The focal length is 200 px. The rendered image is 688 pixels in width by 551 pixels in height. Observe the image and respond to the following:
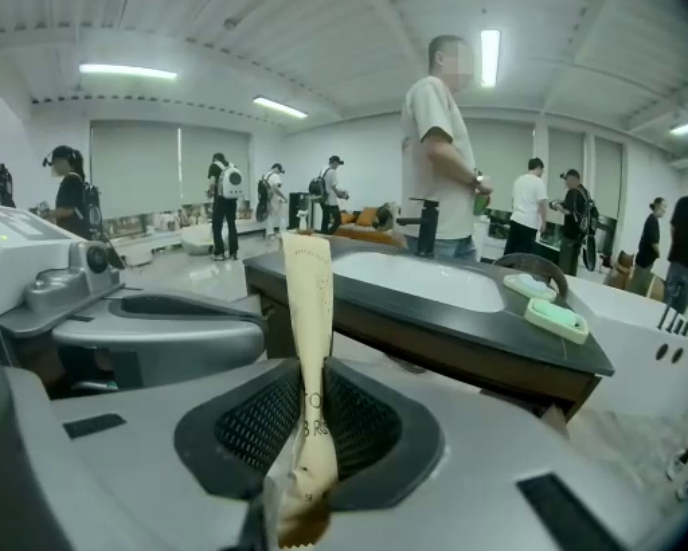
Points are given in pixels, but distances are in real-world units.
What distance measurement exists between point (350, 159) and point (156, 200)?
4044mm

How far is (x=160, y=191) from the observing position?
8.843ft

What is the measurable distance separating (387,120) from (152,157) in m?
4.56

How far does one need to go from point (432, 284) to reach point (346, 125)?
458.0 centimetres

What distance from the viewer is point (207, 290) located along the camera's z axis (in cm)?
188.4

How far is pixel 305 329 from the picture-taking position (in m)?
0.11

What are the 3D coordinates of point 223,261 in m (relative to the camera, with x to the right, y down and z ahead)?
(-1.775, -0.193, 2.671)

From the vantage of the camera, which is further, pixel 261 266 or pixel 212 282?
pixel 212 282

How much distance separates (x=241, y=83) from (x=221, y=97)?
639 millimetres

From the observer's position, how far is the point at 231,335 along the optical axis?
85 millimetres

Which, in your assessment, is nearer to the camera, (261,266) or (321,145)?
(261,266)

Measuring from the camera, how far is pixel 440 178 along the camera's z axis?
0.70 metres

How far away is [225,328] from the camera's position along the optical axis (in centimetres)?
8.5

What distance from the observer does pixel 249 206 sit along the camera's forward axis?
4.36m

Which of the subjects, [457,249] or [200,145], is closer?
[457,249]

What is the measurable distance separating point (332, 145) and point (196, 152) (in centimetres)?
293.5

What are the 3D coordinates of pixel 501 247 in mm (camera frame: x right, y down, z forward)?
(2776, -432, 3155)

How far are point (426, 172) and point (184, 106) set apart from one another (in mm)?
4560

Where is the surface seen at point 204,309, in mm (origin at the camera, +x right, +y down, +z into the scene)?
(-80, 21, 101)

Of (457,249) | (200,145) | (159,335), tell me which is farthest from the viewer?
(200,145)

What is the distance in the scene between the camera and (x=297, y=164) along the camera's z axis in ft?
14.90

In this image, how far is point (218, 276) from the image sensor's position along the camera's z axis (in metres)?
2.23

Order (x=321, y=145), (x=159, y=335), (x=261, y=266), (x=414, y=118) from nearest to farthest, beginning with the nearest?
(x=159, y=335)
(x=261, y=266)
(x=414, y=118)
(x=321, y=145)
